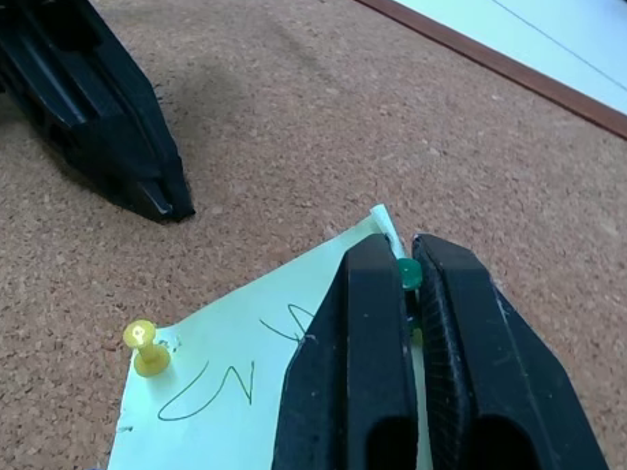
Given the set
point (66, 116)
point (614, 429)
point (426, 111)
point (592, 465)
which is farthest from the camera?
point (426, 111)

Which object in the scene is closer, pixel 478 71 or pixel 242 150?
pixel 242 150

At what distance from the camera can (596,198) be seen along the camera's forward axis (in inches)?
7.37

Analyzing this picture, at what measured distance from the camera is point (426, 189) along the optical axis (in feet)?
0.599

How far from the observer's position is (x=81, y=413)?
12.1cm

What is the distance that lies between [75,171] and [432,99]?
14.3 cm

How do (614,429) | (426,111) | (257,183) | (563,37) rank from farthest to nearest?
1. (563,37)
2. (426,111)
3. (257,183)
4. (614,429)

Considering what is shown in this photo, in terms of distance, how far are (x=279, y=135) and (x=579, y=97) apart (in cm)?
14.6

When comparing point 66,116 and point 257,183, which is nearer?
point 66,116

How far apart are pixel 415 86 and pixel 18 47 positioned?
153mm

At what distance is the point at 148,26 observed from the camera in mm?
251

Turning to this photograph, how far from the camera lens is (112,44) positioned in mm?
164

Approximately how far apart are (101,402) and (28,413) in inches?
0.57

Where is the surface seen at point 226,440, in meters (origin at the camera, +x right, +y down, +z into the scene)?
(-0.018, 0.043, 0.117)

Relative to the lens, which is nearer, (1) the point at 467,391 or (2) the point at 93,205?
(1) the point at 467,391

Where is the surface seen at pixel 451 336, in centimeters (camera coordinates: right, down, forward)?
(1.8, 1.3, 7.0)

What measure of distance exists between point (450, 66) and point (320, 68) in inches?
2.57

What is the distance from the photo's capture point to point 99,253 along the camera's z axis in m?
0.152

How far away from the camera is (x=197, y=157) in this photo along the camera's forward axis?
0.185 meters

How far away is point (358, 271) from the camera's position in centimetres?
8.1

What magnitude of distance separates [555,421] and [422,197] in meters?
0.125

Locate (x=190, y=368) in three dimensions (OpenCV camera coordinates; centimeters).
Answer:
(-2.8, 3.1, 12.9)

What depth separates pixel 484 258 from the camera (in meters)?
0.162
